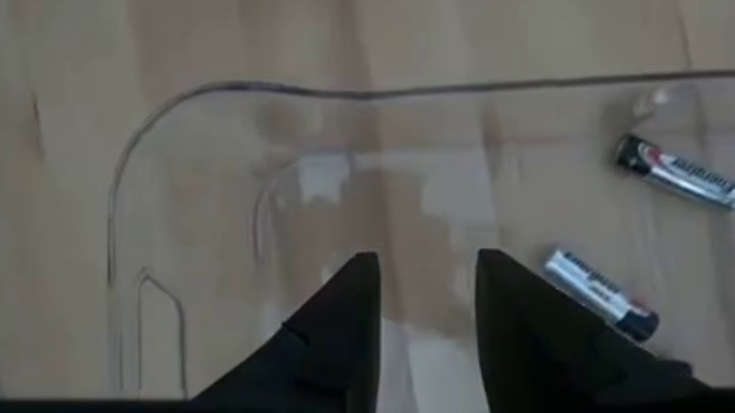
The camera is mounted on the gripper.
the small battery @ (573, 276) ahead of fingertips along the approach axis:
98 mm.
jaw alignment to the small battery @ (573, 276):
Right 69 mm and down 59 mm.
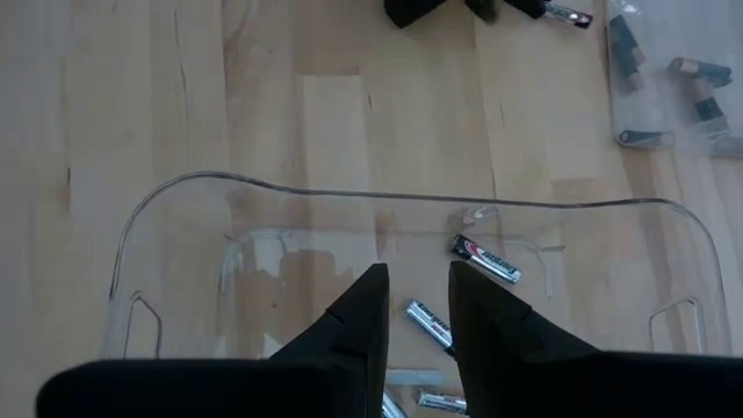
the small battery @ (466, 247) ahead of fingertips along the approach axis:
128 mm.
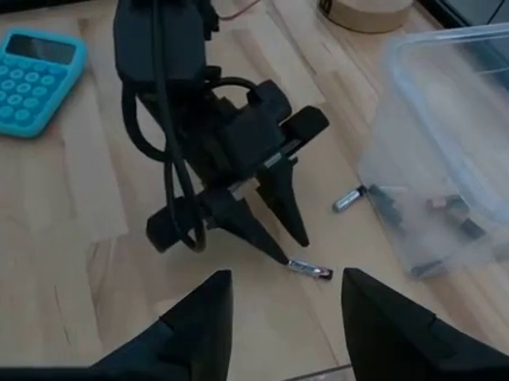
the blue calculator ahead of fingertips along the approach axis:
343 mm.
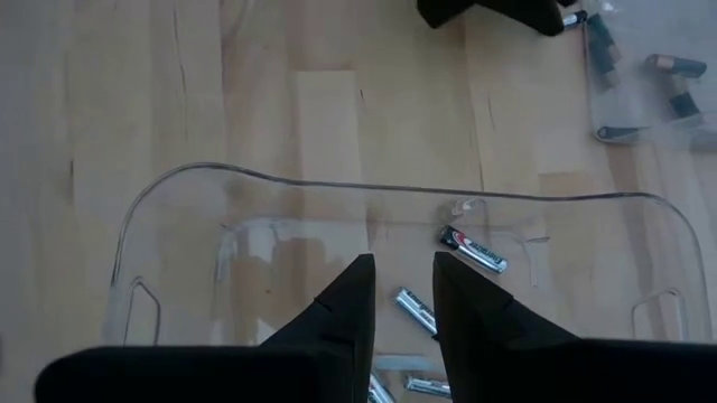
the silvery battery @ (407, 300) ahead of fingertips along the approach axis:
102 mm.
